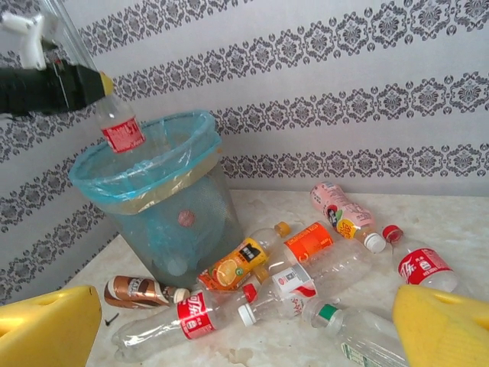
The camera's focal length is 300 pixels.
- Estimate the left/right move needed to align the gripper with the bin at (x=153, y=229).
(a) right 14.8 cm (b) left 14.8 cm
- b
- From the tips of the fingers, how far forward along the approach axis is the bin at (x=153, y=229)?
(a) 13.1 cm (b) 21.1 cm (c) 34.0 cm
- c
